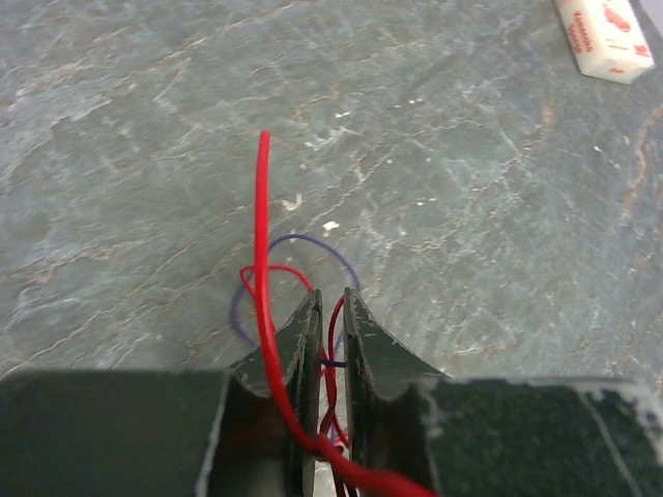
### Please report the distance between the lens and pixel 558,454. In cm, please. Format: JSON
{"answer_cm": 3.0}

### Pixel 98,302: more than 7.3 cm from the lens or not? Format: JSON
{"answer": true}

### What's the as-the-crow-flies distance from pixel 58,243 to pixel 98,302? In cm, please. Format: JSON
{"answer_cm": 3.1}

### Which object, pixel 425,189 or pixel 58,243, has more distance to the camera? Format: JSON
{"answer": "pixel 425,189"}

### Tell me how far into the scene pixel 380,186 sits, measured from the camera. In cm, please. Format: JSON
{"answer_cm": 24.7}

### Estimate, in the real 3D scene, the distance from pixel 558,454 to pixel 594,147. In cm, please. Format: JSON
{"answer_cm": 38.7}

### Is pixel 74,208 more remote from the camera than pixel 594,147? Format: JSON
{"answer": false}

